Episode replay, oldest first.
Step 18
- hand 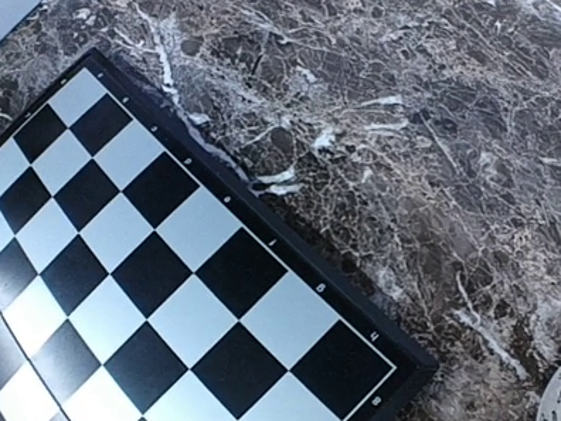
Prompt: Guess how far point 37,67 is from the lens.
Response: 32.1 centimetres

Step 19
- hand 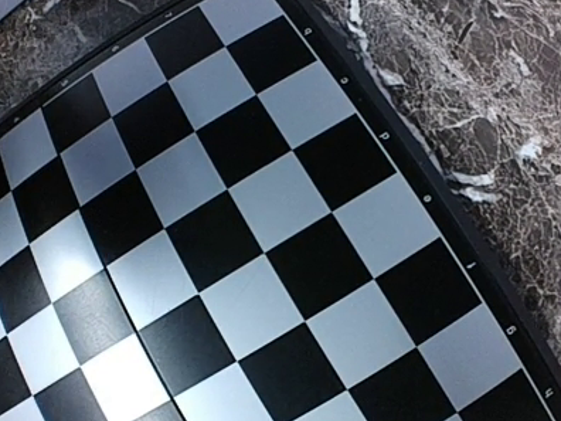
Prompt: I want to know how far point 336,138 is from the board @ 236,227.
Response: 5.6 centimetres

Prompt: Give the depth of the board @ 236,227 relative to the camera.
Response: 19.8 centimetres

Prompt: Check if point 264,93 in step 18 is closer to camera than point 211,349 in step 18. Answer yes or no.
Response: no

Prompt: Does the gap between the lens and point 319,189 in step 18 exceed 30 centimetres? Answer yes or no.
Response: no

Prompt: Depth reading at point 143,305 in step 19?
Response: 19.6 centimetres

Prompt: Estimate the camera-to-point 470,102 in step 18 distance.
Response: 25.7 centimetres

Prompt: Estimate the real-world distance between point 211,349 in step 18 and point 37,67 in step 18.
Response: 25.1 centimetres

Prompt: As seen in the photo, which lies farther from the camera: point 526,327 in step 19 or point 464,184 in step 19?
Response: point 464,184 in step 19

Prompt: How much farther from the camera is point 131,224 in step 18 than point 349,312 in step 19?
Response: 5.4 centimetres

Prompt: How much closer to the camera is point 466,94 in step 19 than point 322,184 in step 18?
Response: 3.4 centimetres

